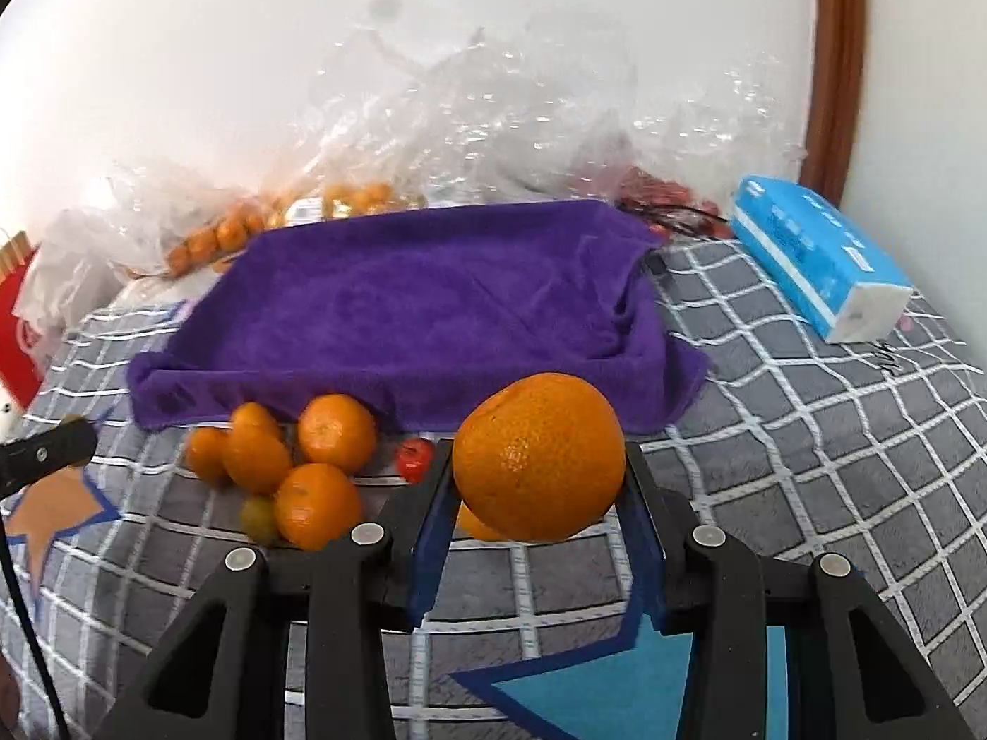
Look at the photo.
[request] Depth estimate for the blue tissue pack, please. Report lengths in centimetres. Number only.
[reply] 25.3
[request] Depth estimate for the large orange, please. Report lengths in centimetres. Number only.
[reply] 8.8
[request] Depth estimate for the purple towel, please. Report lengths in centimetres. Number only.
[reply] 30.9
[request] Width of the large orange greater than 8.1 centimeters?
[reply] No.
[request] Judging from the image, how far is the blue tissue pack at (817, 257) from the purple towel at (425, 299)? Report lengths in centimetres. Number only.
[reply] 28.3
